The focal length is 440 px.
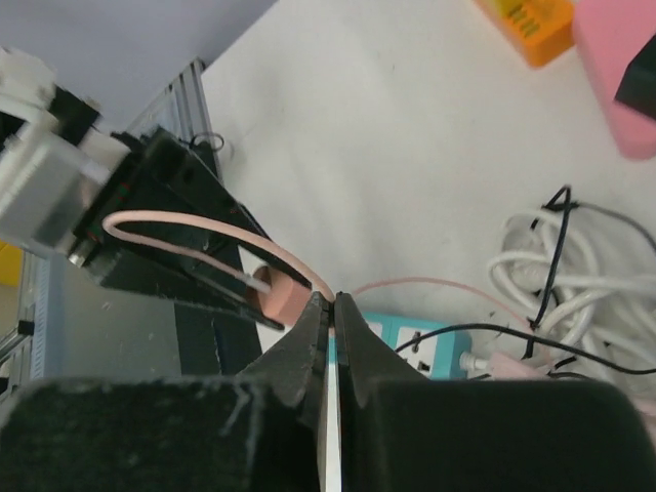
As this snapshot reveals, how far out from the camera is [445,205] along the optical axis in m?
0.409

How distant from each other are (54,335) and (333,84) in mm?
631

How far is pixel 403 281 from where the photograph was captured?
1.344 ft

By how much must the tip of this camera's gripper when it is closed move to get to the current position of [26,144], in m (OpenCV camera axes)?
(-0.107, -0.055, 0.007)

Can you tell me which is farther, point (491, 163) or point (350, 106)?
point (350, 106)

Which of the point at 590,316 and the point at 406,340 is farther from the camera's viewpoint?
the point at 406,340

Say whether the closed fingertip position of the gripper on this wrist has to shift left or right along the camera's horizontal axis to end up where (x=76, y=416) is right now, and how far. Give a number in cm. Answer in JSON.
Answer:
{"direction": "left", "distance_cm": 2.1}

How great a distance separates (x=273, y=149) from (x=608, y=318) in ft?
1.395

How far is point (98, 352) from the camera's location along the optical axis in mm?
667

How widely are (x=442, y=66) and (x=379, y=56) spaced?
0.294 ft

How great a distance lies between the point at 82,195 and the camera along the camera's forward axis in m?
0.188

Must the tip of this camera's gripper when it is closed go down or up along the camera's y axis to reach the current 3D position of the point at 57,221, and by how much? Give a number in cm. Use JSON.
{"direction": "up", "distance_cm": 2.9}

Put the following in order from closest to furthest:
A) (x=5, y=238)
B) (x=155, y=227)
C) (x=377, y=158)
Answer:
(x=5, y=238), (x=155, y=227), (x=377, y=158)

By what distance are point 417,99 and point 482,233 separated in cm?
17.4

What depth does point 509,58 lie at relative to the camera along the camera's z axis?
1.377ft

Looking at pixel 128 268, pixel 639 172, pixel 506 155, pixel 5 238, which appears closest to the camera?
pixel 5 238

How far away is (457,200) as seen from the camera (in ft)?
1.324

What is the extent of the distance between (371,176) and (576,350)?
25.9 cm

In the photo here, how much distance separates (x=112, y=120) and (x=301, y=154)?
0.490m

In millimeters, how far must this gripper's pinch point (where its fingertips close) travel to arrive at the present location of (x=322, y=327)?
40

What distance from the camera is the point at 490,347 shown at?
346mm

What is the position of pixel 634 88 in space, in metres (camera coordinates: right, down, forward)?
(0.205, -0.105, 0.288)

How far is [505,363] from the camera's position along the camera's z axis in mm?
317

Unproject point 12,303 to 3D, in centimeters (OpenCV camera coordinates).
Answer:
(-177.4, 32.7, 251.0)

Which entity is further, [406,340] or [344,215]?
[344,215]

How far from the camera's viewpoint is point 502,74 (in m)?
0.419

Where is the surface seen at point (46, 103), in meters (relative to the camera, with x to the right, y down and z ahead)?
(-0.100, -0.051, 0.159)
